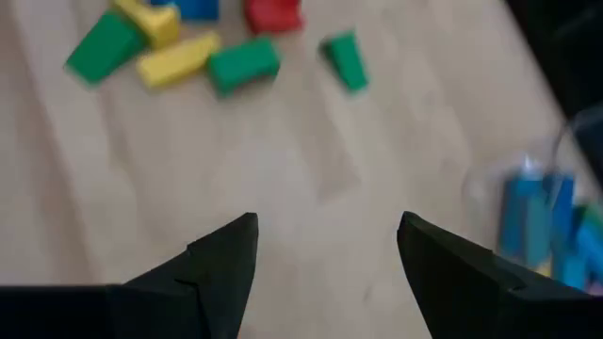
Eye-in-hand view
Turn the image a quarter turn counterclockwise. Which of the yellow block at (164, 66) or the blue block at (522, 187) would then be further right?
the blue block
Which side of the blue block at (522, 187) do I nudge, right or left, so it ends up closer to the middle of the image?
right
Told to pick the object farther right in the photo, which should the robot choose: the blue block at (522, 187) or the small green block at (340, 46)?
the blue block
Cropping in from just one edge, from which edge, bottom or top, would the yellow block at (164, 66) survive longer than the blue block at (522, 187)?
bottom
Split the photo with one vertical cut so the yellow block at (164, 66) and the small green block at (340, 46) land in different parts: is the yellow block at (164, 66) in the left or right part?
left
